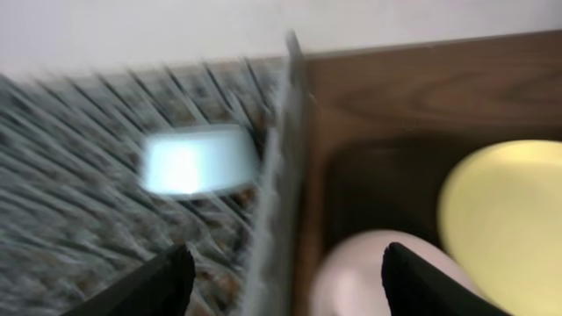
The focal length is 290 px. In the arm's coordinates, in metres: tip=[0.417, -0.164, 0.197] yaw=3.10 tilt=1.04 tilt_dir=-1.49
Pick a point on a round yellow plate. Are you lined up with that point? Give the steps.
Round yellow plate: at (500, 203)
Where the gripper would land if lowered straight down: (322, 306)
Offset right in the image ~ 0.174 m
Offset up in the image ~ 0.089 m
Image right, in the arm's axes = (cos(yaw), sin(yaw)) = (cos(3.10), sin(3.10)) = (-0.999, 0.042)
Image up, in the arm's axes = (-sin(yaw), cos(yaw)) = (-0.042, -0.999)
Move = offset right * image right + offset up * image up = 0.174 * (-0.999, 0.042) + 0.089 * (-0.042, -0.999) = (-0.178, -0.082) m
Target = tip + move = (0.417, -0.164) + (-0.178, -0.082) = (0.239, -0.246) m
Length of the move = sqrt((-0.178)**2 + (-0.082)**2) = 0.196 m
Lined up (within 0.02 m)? 0.196 >= 0.02, so no
